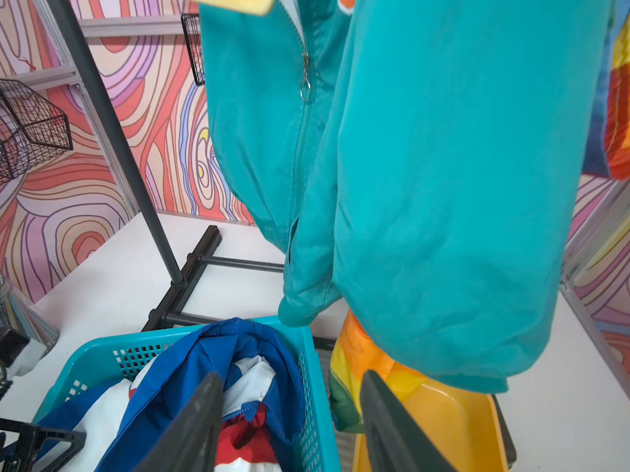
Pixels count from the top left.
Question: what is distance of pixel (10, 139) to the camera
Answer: around 47.0 cm

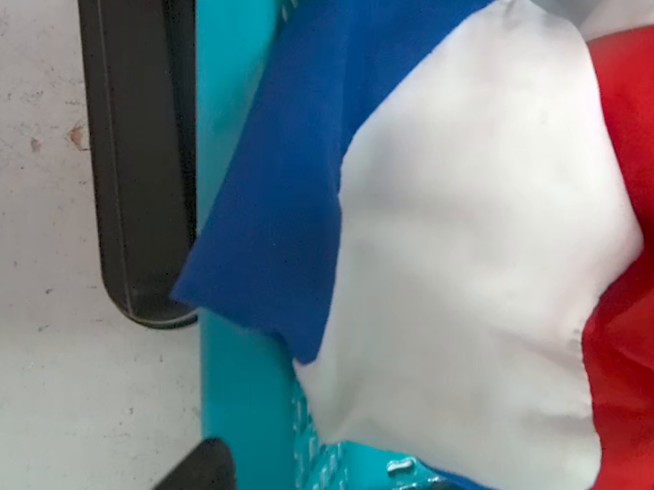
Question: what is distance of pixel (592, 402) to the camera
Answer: around 15.4 cm

